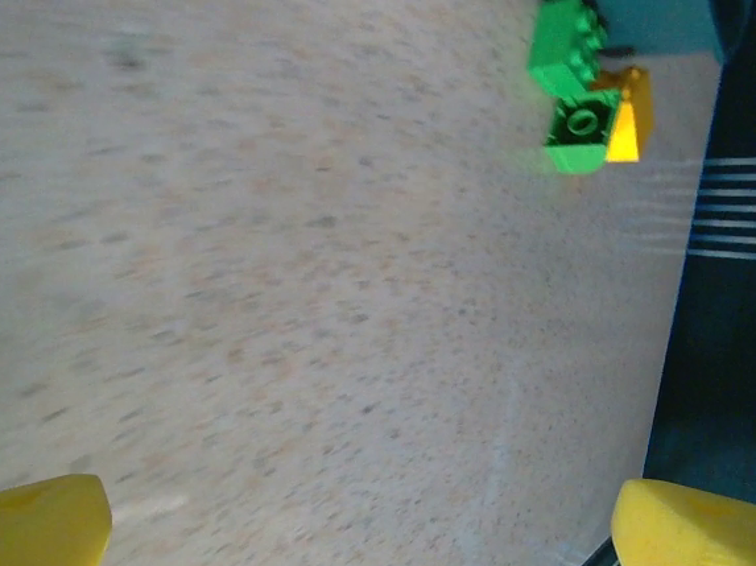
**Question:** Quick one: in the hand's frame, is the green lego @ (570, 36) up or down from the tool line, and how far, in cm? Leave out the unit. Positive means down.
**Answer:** -8.1

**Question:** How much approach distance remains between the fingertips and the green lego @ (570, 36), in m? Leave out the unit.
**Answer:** 0.198

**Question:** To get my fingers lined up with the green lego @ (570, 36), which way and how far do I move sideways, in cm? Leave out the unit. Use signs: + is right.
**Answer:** +9.4

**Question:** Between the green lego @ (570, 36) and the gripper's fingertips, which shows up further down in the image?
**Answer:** the gripper's fingertips

